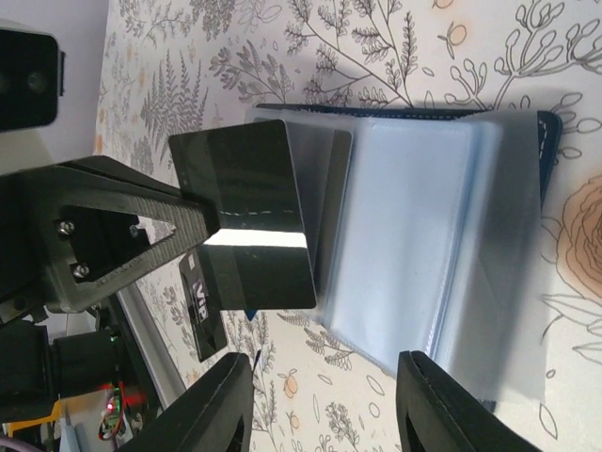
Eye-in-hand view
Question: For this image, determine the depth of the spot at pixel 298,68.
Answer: 217 mm.

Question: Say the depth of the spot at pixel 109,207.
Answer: 180 mm.

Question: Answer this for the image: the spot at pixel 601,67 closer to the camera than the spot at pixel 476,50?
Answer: Yep.

